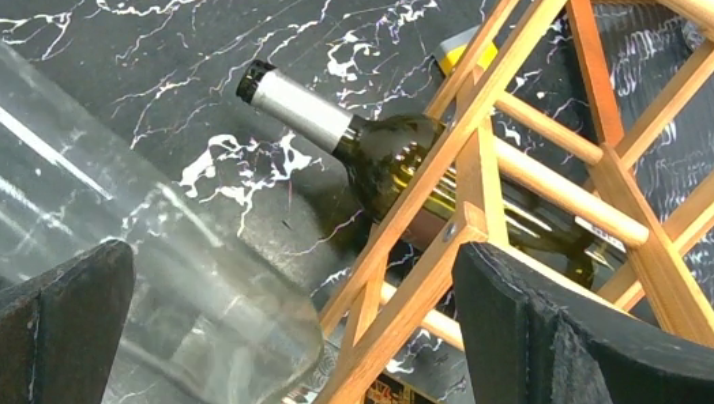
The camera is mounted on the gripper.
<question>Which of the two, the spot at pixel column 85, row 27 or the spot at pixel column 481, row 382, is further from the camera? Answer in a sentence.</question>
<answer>In this photo, of the spot at pixel column 85, row 27 and the spot at pixel column 481, row 382, the more distant one is the spot at pixel column 85, row 27.</answer>
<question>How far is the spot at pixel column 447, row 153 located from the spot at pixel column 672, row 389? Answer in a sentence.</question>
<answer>The distance from the spot at pixel column 447, row 153 to the spot at pixel column 672, row 389 is 23.1 centimeters.</answer>
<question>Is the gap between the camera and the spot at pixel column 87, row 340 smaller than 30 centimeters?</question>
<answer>Yep.</answer>
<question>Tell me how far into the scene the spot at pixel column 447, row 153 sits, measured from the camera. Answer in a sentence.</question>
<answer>The scene depth at the spot at pixel column 447, row 153 is 29.0 centimeters.</answer>
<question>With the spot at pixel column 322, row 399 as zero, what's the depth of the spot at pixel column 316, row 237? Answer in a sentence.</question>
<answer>The extra depth of the spot at pixel column 316, row 237 over the spot at pixel column 322, row 399 is 18.2 centimeters.</answer>
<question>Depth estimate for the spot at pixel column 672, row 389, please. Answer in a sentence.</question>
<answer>The photo places the spot at pixel column 672, row 389 at a depth of 6.3 centimeters.</answer>
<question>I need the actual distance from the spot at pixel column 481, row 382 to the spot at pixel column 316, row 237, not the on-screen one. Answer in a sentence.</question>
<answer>The 3D distance between the spot at pixel column 481, row 382 and the spot at pixel column 316, row 237 comes to 30.1 centimeters.</answer>
